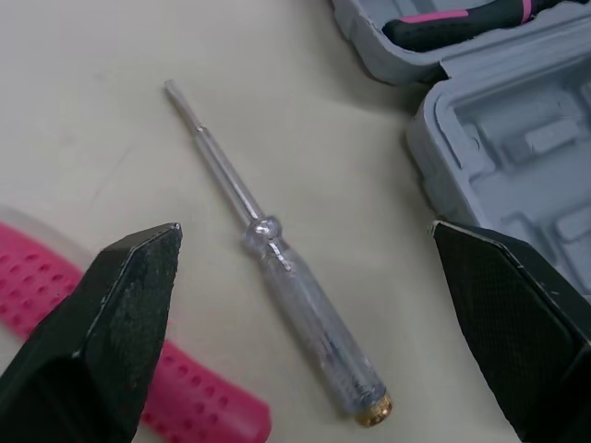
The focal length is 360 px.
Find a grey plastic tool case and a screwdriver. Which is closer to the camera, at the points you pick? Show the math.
Grey plastic tool case: pixel (500, 133), depth ≈ 13.5 cm
Screwdriver: pixel (355, 385), depth ≈ 11.0 cm
Depths: 11.0 < 13.5
Answer: screwdriver
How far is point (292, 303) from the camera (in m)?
0.12
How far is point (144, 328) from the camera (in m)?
0.07
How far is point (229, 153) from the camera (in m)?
0.13
